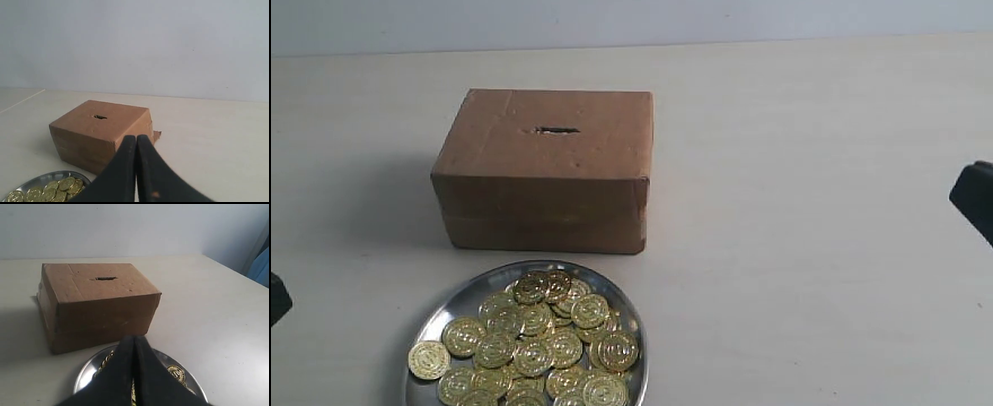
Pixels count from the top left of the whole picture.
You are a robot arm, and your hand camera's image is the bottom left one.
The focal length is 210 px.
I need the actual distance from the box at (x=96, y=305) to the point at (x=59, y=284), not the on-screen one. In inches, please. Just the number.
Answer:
2.7
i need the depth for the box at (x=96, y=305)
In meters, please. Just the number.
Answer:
0.328
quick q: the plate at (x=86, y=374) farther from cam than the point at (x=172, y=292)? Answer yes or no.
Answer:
no
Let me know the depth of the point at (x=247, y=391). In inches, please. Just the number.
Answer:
14.6
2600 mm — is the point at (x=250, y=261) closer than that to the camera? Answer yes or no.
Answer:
yes
